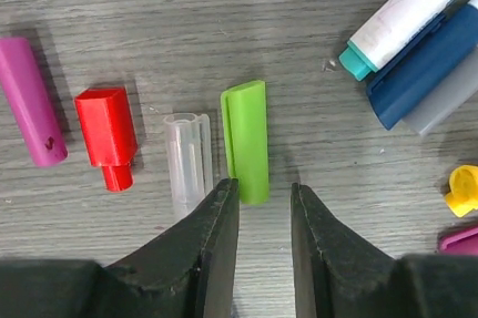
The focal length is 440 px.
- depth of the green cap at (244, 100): 132 mm
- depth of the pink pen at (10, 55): 126 mm
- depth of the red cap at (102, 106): 133 mm
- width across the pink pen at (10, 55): 11 mm
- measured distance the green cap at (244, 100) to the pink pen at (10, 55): 70 mm
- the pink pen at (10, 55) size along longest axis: 41 mm
